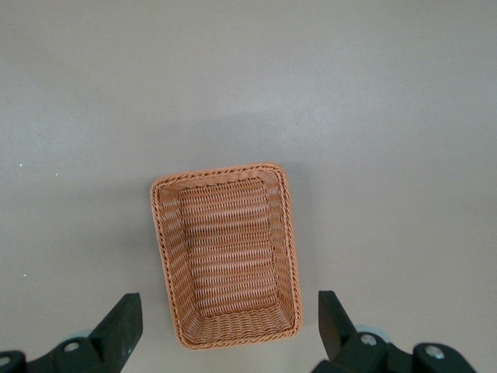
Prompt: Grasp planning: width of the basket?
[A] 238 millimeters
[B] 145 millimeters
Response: A

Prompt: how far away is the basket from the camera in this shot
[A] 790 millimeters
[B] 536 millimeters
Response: B

